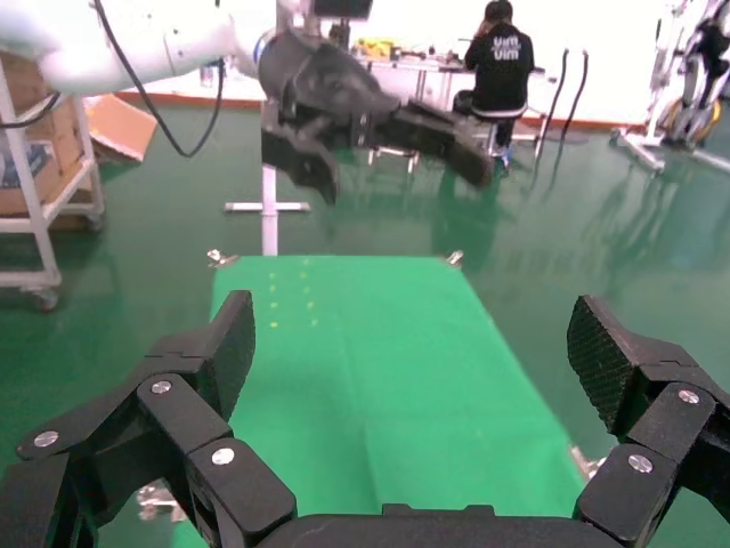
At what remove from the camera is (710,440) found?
9.0 centimetres

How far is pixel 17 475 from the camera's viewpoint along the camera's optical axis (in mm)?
80

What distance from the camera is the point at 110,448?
93mm

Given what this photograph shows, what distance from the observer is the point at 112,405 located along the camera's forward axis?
3.86 inches

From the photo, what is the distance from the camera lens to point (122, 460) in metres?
0.10

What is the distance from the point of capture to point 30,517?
7.3cm

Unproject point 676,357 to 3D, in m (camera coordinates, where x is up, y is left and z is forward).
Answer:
(-0.020, -0.073, 0.112)

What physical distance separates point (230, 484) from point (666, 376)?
92 millimetres

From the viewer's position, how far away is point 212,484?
78 mm

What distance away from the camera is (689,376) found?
105 millimetres

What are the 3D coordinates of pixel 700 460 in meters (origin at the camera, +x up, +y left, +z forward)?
(-0.036, -0.065, 0.092)

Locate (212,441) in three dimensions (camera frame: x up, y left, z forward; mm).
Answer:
(-29, 27, 87)

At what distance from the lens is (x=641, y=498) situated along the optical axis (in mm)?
73
